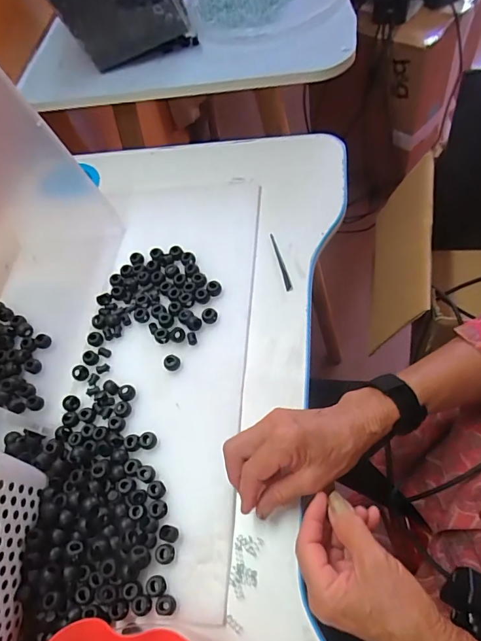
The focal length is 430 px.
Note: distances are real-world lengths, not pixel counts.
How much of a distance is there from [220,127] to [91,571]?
4.622 feet

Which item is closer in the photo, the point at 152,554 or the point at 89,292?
the point at 152,554

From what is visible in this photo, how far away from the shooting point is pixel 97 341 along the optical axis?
510mm

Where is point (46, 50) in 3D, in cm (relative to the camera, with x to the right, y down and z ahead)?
(-31.0, -42.1, 78.7)

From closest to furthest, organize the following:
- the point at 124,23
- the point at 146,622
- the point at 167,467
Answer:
1. the point at 146,622
2. the point at 167,467
3. the point at 124,23

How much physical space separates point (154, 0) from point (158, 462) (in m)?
0.62

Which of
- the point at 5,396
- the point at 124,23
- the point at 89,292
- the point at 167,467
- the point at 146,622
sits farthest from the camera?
the point at 124,23

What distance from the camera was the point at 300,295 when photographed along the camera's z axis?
51.2 centimetres

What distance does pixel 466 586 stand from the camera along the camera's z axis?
0.29 meters

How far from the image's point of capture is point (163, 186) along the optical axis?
629mm

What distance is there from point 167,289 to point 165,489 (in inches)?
9.32

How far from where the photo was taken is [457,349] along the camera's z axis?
15.28 inches

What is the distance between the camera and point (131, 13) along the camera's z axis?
0.66 m

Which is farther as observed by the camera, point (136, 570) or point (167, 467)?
point (167, 467)

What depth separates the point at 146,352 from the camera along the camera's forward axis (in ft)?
1.62

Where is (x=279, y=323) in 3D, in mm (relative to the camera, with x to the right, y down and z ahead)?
(45, 8, 497)

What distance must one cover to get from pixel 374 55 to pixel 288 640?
1.12 meters

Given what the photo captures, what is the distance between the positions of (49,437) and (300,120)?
38.37 inches

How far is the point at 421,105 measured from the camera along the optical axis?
113.0cm

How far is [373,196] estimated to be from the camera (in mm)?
1382

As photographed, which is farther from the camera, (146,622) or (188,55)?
(188,55)

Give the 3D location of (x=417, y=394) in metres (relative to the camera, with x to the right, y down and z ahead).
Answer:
(0.158, 0.069, 0.368)

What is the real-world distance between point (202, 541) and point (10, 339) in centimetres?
33.5
